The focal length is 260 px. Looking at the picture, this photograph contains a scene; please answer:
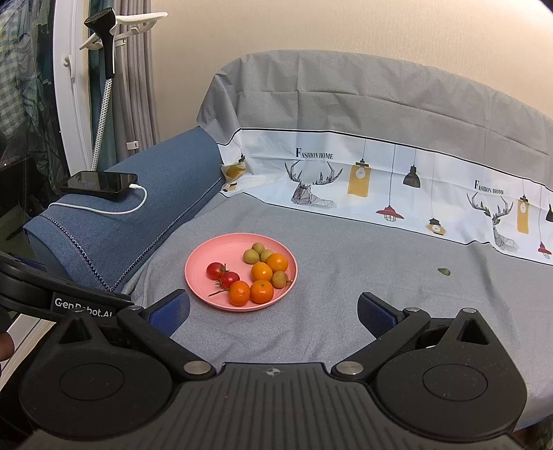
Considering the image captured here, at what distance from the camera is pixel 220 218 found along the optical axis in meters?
0.600

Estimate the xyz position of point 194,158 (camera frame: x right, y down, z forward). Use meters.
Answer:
(-0.207, -0.189, 0.624)

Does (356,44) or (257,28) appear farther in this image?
(257,28)

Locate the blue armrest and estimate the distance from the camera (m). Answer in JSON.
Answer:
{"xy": [167, 179], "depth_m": 0.513}

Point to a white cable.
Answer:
[111, 213]

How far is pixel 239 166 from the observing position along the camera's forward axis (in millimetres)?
771

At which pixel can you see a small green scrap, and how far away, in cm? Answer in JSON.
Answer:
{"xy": [444, 272], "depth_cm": 46.7}

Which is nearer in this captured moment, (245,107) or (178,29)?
(245,107)

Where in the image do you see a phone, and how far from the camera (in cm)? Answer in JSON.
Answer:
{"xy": [100, 183], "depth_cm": 39.0}

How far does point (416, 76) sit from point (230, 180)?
2.239 feet

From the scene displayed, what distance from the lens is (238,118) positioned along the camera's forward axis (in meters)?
0.749

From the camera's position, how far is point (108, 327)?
0.074 metres

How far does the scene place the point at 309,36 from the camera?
721mm

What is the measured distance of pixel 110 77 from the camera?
617mm

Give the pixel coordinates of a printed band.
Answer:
(380, 180)

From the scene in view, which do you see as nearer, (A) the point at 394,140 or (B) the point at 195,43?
(A) the point at 394,140

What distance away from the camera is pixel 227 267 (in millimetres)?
471

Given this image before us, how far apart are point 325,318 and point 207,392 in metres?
0.364

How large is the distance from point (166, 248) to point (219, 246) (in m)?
0.108

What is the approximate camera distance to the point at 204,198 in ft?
2.190

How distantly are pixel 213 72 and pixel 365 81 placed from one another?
0.603 m

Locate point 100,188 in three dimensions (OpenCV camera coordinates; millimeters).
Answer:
(-308, -78, 378)
